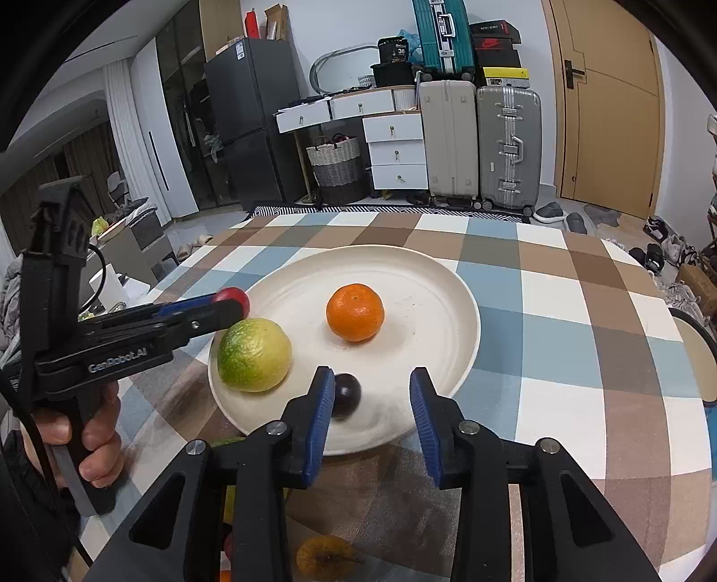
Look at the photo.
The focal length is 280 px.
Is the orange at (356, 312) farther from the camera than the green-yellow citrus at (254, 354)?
yes
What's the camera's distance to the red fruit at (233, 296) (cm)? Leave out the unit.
18.0
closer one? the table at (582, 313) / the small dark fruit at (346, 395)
small dark fruit
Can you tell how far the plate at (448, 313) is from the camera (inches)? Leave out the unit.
8.0
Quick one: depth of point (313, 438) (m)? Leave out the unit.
0.078
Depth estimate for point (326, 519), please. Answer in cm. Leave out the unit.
11.2
